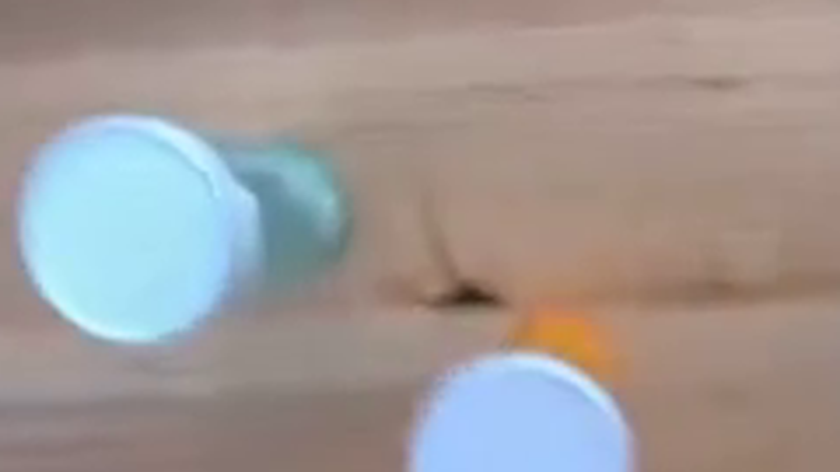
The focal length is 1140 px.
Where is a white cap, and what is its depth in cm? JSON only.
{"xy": [519, 449], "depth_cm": 12.9}
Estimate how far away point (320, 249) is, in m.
0.189
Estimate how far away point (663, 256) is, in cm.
19.0
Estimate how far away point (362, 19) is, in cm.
18.7
